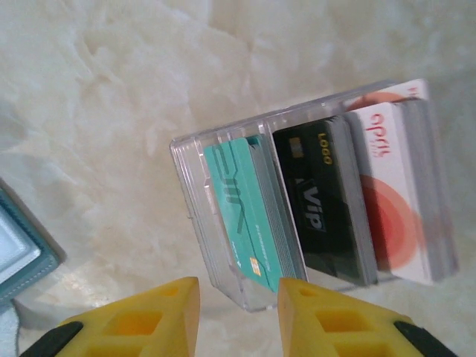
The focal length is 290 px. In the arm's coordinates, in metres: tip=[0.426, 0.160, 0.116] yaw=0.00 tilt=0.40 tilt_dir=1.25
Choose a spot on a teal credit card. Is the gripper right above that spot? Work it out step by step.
Teal credit card: pixel (236, 163)
Going straight down, the gripper lands at: (218, 223)
Gap right in the picture ≈ 0.007 m
Gap up in the picture ≈ 0.041 m
Picture right, in the arm's axes = (cos(yaw), sin(yaw)) = (cos(0.00), sin(0.00)) = (1.000, 0.000)
Picture up, in the arm's axes = (-sin(yaw), cos(yaw)) = (0.000, 1.000)
Move = gap right × picture right + gap up × picture up = 0.007 × (1.000, 0.000) + 0.041 × (0.000, 1.000) = (0.007, 0.041) m
New position = tip + move = (0.426, 0.160) + (0.007, 0.041) = (0.433, 0.201) m
Length of the move = √(0.007² + 0.041²) = 0.042 m
Lined up (within 0.02 m)? 0.042 ≥ 0.02, so no
